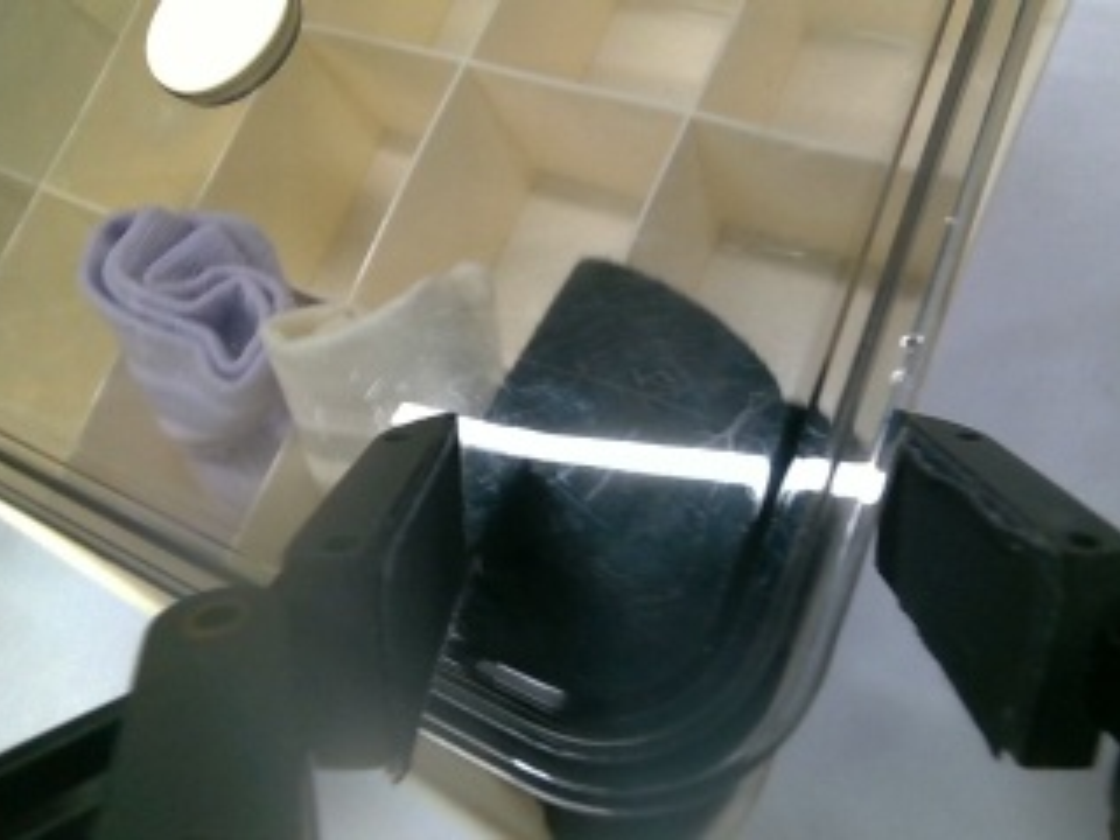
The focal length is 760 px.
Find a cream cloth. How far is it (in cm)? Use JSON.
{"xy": [390, 351], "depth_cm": 13.2}
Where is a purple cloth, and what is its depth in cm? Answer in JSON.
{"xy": [187, 316], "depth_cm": 15.1}
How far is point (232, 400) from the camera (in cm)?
15.2
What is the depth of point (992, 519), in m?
0.074
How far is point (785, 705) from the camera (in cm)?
9.8
